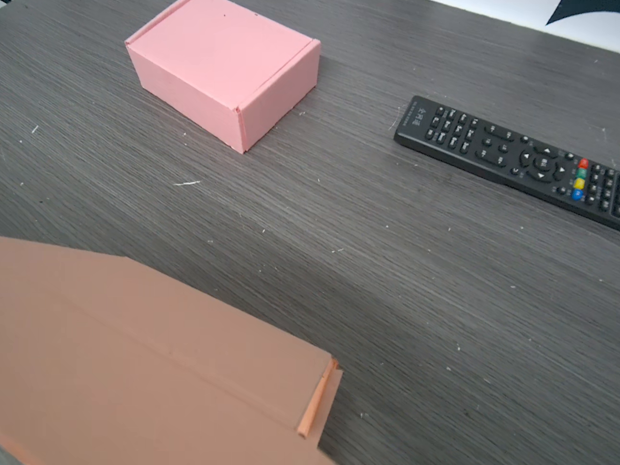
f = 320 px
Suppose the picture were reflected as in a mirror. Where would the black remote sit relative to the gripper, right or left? left
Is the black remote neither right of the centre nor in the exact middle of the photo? no
